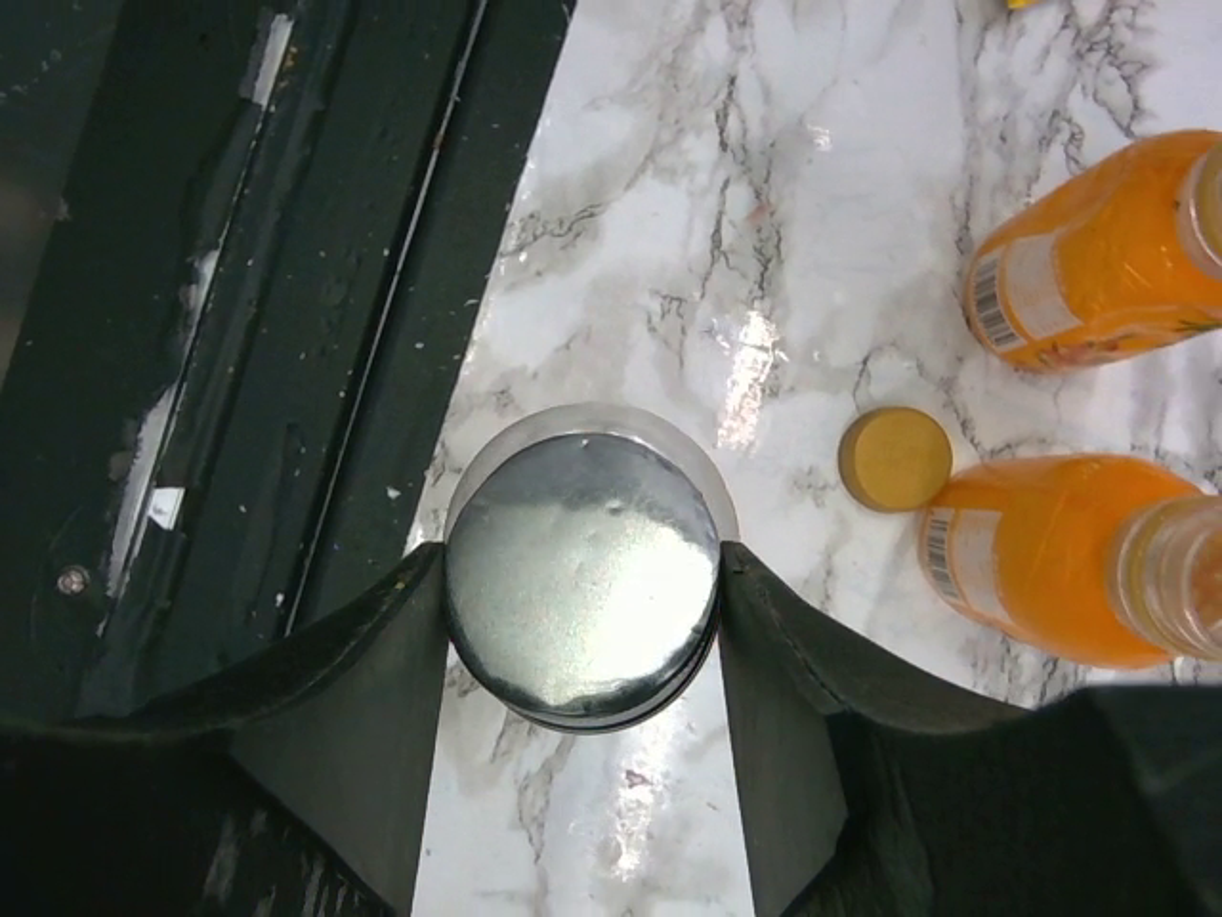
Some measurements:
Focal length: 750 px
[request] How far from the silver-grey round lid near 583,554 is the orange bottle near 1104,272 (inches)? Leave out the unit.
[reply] 7.2
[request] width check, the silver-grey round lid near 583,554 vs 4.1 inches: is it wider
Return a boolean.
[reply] false
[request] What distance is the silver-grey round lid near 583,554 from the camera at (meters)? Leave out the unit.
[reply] 0.133
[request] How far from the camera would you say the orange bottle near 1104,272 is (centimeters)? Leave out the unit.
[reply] 21.4
